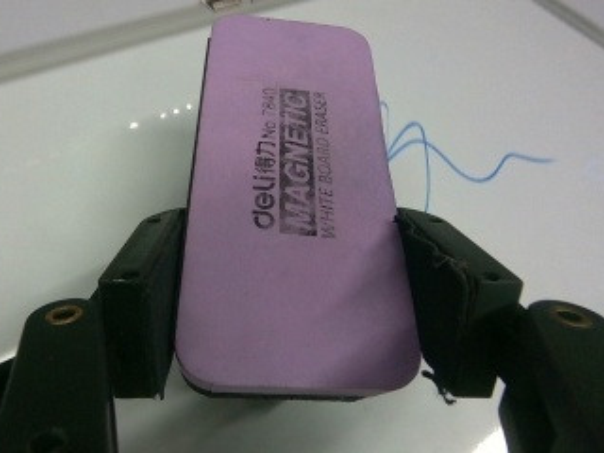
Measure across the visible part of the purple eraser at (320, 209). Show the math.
Actual size ≈ 4.5 cm
Edge pixels: (190, 203), (395, 213)
Size in pixels = √((395 - 190)² + (213 - 203)²) = 205 px
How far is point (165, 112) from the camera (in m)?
0.180
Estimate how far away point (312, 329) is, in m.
0.079
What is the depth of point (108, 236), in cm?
14.6
